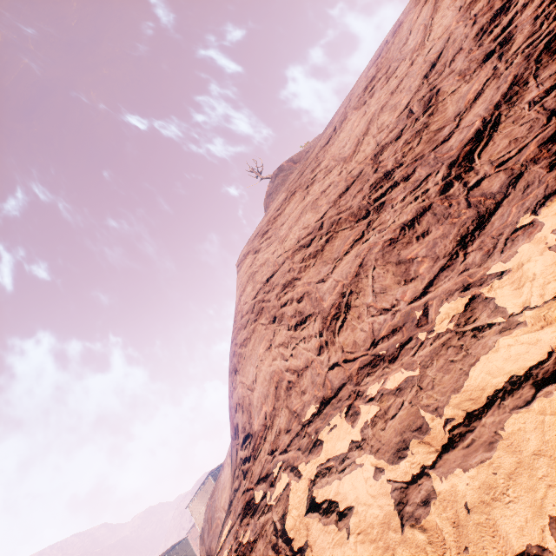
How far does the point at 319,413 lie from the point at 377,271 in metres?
2.21

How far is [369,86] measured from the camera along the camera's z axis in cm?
888

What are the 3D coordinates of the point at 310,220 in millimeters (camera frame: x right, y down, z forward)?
(922, -1636, 7871)

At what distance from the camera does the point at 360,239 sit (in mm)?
5125

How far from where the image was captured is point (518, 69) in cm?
367

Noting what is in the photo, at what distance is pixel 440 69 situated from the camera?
564cm

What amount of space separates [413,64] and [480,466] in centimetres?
855

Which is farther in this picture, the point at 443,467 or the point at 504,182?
the point at 504,182

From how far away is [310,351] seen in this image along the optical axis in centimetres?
490

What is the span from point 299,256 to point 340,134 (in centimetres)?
513

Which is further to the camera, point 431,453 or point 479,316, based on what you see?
point 479,316

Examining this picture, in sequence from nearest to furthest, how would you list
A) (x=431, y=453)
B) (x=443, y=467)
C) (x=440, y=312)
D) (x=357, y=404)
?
(x=443, y=467)
(x=431, y=453)
(x=440, y=312)
(x=357, y=404)

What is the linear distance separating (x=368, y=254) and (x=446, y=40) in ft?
17.2

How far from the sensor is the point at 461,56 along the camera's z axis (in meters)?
5.18

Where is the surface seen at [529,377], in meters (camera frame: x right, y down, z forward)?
(1.35, 0.53, 1.49)

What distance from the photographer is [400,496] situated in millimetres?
1762

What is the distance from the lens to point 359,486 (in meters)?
2.19

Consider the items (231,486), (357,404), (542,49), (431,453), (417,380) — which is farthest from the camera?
(231,486)

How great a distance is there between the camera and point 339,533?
2.05 metres

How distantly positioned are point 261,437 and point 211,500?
21349 mm

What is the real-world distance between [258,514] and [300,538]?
1.62 meters

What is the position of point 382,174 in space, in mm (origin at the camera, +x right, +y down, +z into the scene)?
(2162, -2144, 5742)
